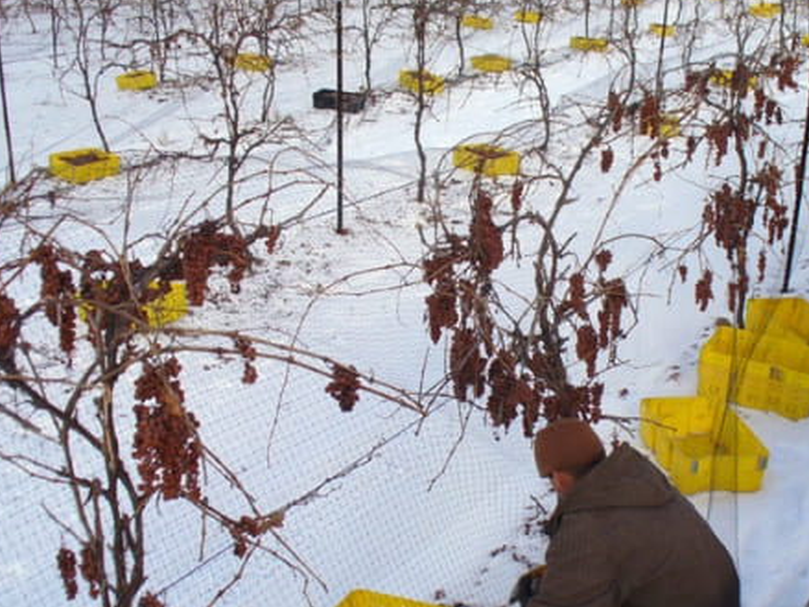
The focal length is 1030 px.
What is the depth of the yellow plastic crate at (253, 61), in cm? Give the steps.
Edge pixels: (234, 60), (272, 64)
Real size ≈ 35.3 cm
Size in the image = sqrt((272 - 234)^2 + (64 - 60)^2) = 38 px
Distance from the camera = focal length * real size / size in the image = 1030 * 35.3 / 38 = 956.8 cm
